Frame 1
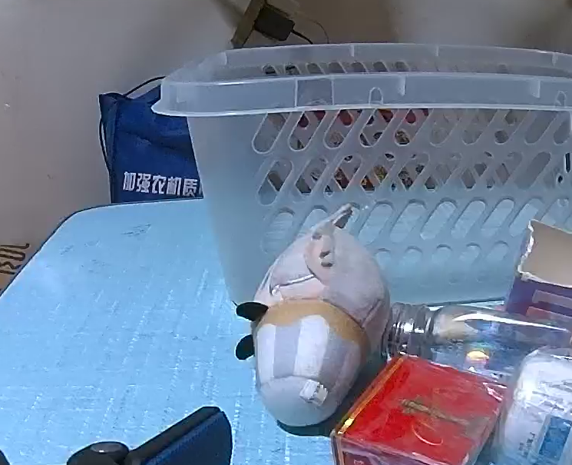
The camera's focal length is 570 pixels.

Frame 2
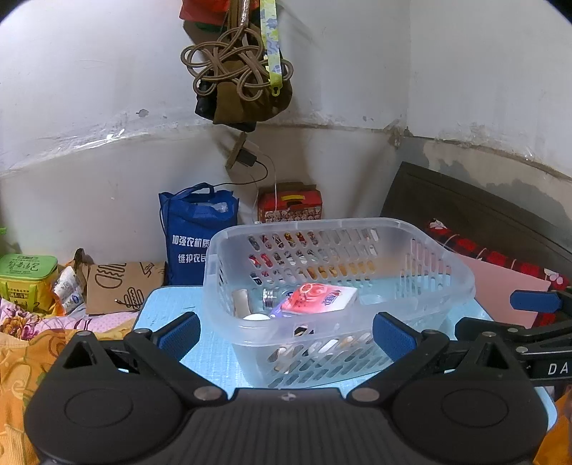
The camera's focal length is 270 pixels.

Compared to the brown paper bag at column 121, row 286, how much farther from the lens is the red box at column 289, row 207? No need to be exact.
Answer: 23 cm.
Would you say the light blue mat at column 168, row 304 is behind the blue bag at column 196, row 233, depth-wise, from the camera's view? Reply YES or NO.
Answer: NO.
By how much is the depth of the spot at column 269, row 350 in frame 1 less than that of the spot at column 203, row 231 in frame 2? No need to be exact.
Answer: 60 cm.
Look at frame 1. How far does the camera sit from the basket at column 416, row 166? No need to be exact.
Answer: 27 cm.
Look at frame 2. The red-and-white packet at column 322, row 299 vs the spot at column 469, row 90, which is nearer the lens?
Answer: The red-and-white packet at column 322, row 299.
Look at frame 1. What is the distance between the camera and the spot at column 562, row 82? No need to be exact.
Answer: 24 cm.
